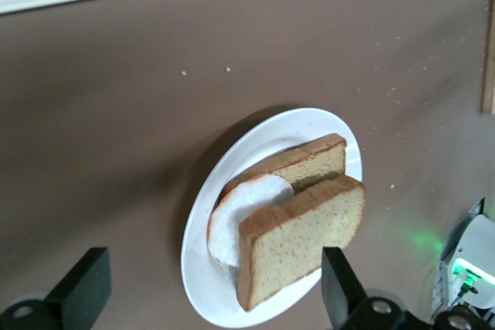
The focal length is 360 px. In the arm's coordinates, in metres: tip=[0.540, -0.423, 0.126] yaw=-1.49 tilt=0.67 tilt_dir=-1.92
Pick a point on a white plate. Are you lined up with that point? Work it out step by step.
White plate: at (210, 290)
Spot straight below the gripper: (123, 157)
Error right in the image ≈ 0.053 m
Error up in the image ≈ -0.138 m
Image right, in the arm's axes = (cos(yaw), sin(yaw)) = (cos(-1.49), sin(-1.49)) = (0.081, -0.997)
Image up, in the arm's axes = (-sin(yaw), cos(yaw)) = (0.997, 0.081)
Move = error right × image right + error up × image up = 0.053 × (0.081, -0.997) + (-0.138) × (0.997, 0.081) = (-0.133, -0.064) m
Goal = tip + move = (0.540, -0.423) + (-0.133, -0.064) = (0.407, -0.487) m
Distance to move = √((-0.133)² + (-0.064)²) = 0.148 m
Lined up (within 0.02 m)? 0.148 ≥ 0.02, so no
